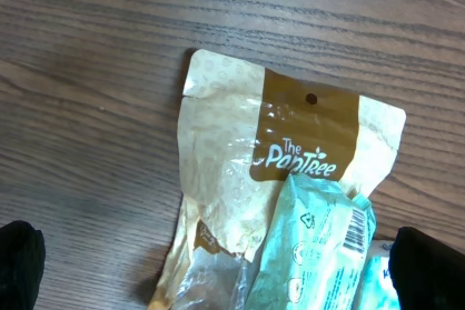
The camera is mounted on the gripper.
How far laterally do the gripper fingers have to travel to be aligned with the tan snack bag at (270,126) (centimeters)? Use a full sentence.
The left/right displacement of the tan snack bag at (270,126) relative to the tool tip is 3.2 centimeters to the right.
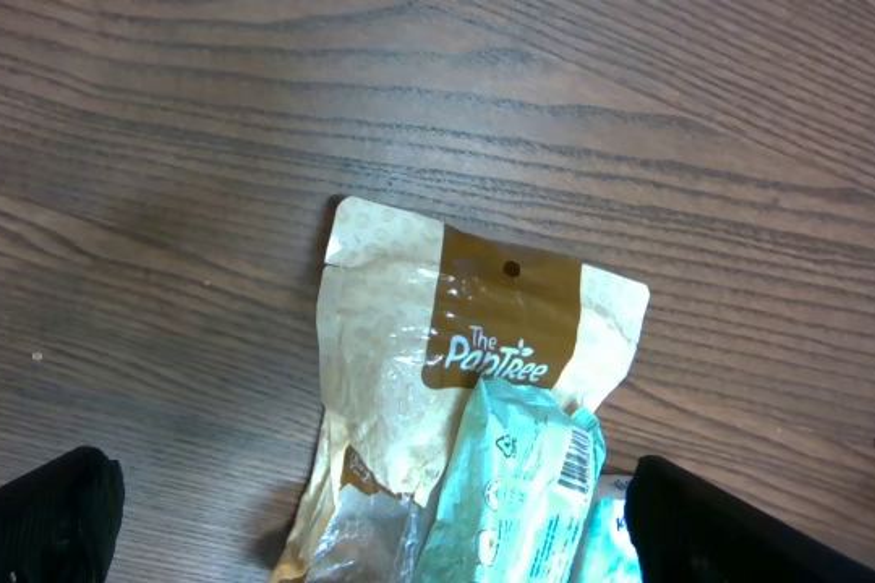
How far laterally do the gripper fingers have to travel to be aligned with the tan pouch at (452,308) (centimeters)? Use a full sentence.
The left/right displacement of the tan pouch at (452,308) relative to the tool tip is 3.2 centimeters to the right.
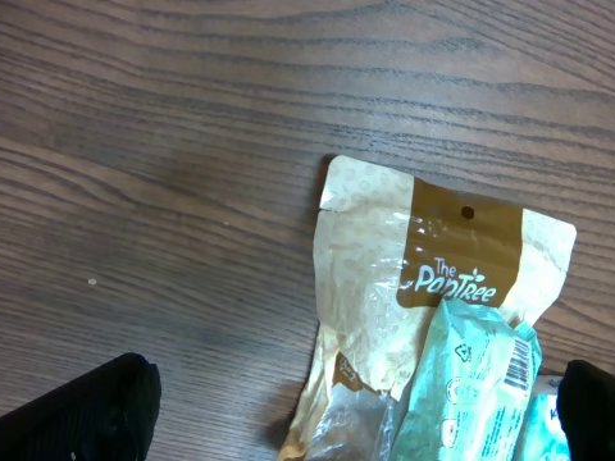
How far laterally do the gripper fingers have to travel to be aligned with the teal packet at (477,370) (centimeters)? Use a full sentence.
The left/right displacement of the teal packet at (477,370) relative to the tool tip is 6.0 centimeters to the right.
